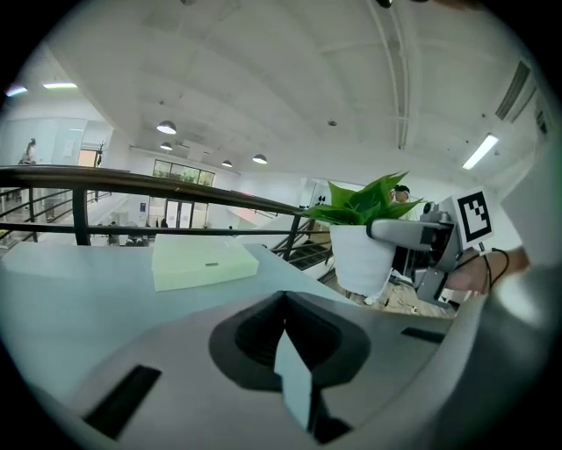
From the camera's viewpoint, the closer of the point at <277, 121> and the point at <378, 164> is the point at <378, 164>.
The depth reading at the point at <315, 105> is 2.51m.
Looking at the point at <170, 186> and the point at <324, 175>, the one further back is the point at <324, 175>.
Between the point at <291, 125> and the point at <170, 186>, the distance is 4.42m.
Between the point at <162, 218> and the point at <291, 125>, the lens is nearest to the point at <291, 125>.
